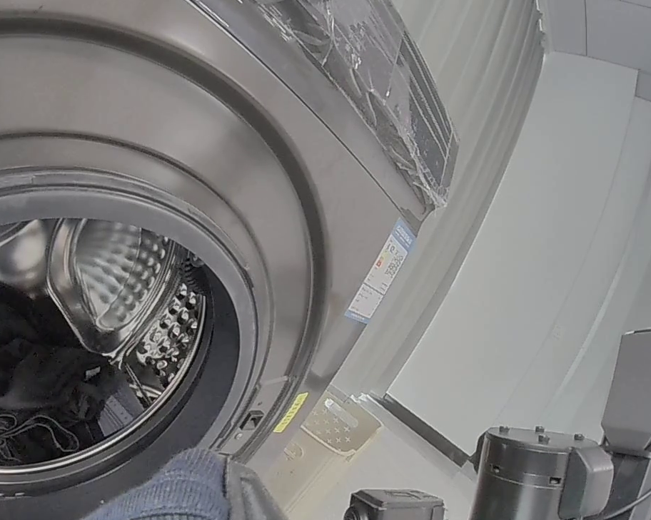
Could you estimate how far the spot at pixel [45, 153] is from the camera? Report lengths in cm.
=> about 12.7 cm
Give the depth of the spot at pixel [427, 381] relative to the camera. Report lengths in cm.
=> about 244.6 cm
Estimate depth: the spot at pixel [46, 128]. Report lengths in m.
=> about 0.124 m
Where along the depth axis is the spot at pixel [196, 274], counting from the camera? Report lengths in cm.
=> about 28.5 cm
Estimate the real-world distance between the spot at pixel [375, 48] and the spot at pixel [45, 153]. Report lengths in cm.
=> about 21.9 cm
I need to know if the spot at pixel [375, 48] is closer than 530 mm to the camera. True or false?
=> true
